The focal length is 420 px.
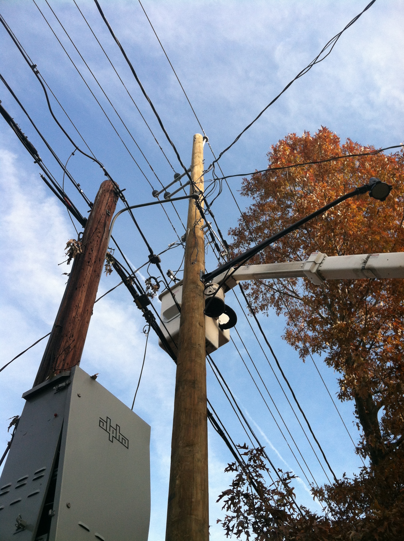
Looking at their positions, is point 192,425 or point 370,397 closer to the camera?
point 192,425

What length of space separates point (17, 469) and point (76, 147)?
177 inches

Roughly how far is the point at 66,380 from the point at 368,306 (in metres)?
6.59

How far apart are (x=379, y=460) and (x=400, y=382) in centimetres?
142

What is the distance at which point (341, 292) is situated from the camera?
853cm

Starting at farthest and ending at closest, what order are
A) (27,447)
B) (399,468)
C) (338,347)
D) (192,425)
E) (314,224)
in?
(314,224)
(338,347)
(399,468)
(192,425)
(27,447)

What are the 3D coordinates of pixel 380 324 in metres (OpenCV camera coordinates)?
(3.30, 1.00, 7.86)

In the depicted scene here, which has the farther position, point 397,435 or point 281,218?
point 281,218

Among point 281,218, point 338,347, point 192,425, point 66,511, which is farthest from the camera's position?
point 281,218

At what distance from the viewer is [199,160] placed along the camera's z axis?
7.72 meters

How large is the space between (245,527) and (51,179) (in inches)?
190

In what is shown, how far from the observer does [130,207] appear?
5.83m

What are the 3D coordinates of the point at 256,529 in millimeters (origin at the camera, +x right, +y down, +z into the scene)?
(622, 2942, 4820)

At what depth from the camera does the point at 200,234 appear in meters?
6.28

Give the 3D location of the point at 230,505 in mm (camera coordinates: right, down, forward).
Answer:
(331, 2708, 4887)

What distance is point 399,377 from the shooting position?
7031 millimetres

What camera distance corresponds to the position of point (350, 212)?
880 centimetres

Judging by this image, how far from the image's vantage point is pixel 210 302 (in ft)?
18.2

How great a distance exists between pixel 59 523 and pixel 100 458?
57 cm

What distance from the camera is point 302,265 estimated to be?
610 centimetres

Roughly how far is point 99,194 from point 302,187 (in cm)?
644

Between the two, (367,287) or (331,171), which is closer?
(367,287)

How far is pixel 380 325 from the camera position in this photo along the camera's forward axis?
7.94 metres
